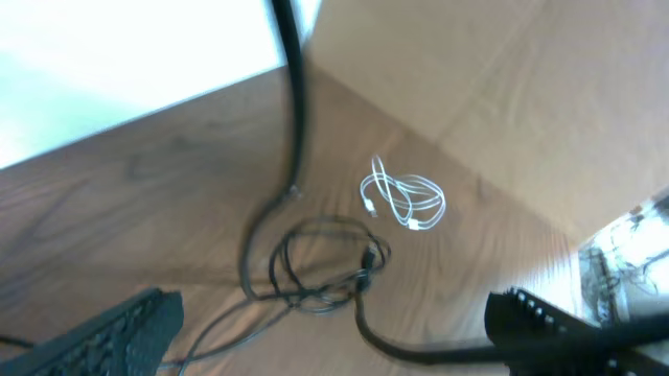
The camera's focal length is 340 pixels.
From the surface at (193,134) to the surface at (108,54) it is 163 millimetres.
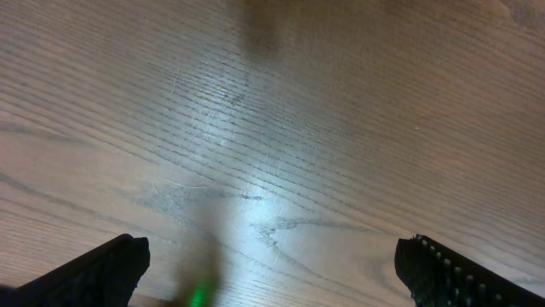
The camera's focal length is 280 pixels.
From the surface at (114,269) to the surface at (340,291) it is 255 millimetres.
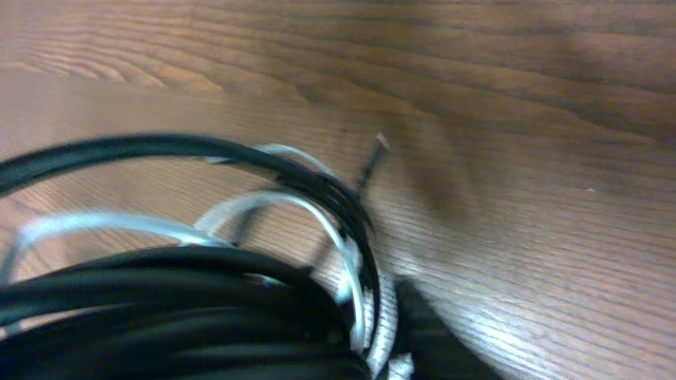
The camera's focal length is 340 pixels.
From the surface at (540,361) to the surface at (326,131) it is 183 millimetres.
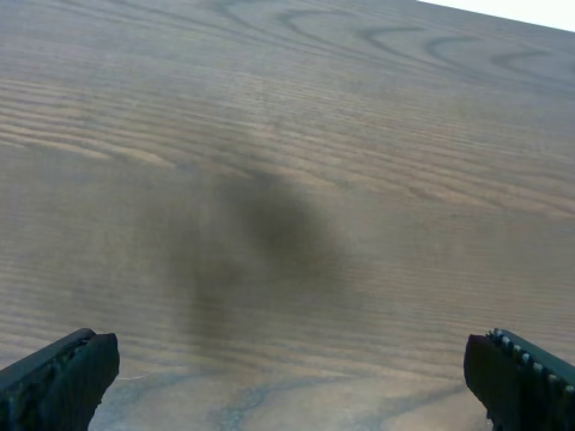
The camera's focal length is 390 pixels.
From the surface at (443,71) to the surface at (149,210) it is 414 millimetres.
